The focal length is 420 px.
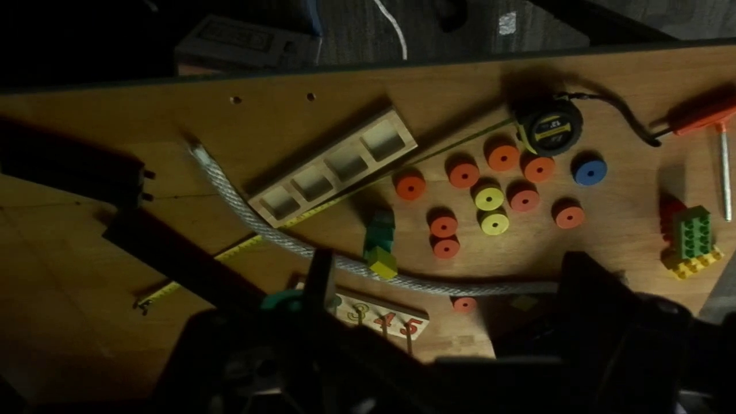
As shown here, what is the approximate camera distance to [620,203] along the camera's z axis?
538 millimetres

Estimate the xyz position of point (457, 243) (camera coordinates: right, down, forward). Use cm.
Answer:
(11.8, 4.5, 56.5)

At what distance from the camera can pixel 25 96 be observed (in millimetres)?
458

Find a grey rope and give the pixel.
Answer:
(414, 284)

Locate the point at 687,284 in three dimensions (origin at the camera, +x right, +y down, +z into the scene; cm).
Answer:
(46.7, 11.0, 62.0)

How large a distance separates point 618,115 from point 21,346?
3.297 ft

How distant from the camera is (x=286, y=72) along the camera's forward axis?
447 mm

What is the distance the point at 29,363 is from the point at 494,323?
850 mm

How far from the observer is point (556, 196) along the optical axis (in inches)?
20.90

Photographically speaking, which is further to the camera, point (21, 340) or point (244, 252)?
point (21, 340)

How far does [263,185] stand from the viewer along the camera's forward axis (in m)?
0.525

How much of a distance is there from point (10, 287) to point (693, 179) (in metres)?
0.979

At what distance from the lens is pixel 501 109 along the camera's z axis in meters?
0.461

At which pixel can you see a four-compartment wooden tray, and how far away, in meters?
(329, 172), 0.499 meters

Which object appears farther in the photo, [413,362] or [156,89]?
[156,89]

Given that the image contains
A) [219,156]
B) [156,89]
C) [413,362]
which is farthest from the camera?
[219,156]

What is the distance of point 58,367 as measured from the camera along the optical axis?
0.796 metres

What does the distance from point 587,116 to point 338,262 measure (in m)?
0.352

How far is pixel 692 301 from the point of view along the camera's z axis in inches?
25.18
